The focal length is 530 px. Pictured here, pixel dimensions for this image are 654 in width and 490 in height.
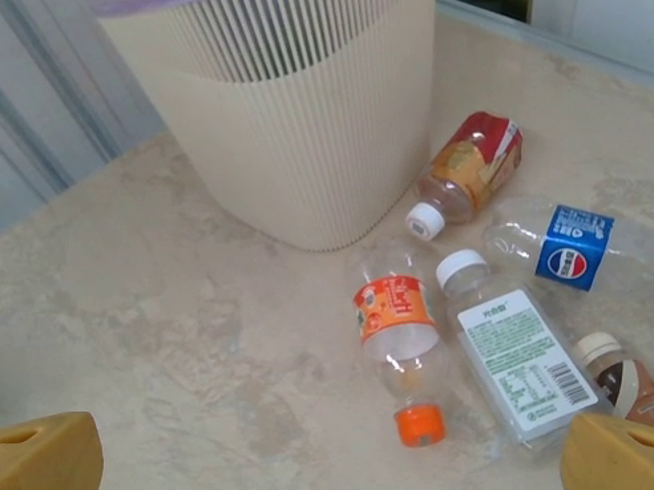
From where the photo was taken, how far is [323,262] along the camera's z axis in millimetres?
487

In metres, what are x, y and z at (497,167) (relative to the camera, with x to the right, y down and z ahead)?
(0.150, -0.068, 0.461)

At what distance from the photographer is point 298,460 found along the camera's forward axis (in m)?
0.38

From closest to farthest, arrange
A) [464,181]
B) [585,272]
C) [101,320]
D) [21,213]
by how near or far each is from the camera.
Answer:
1. [585,272]
2. [464,181]
3. [101,320]
4. [21,213]

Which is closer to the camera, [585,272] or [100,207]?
[585,272]

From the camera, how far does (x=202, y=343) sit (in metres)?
0.46

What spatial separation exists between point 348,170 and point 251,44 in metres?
0.14

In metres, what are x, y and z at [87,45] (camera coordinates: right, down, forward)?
(-0.288, -0.240, 0.627)

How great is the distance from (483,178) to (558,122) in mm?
152

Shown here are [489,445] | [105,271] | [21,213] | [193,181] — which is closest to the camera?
[489,445]

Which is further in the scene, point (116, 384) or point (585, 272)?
point (116, 384)

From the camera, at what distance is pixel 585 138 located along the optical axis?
1.696 feet

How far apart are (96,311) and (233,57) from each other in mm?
306

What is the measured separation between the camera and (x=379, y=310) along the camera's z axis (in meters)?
0.38

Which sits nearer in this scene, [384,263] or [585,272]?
[585,272]

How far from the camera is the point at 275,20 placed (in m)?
0.30

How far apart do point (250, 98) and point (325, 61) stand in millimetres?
55

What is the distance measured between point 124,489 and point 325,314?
0.675 feet

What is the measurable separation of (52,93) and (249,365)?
0.44m

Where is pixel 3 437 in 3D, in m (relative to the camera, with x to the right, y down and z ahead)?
(-0.050, 0.030, 0.080)

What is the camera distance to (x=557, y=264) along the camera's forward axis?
0.40 meters

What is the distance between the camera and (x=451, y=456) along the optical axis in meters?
0.36

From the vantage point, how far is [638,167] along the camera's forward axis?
0.48m
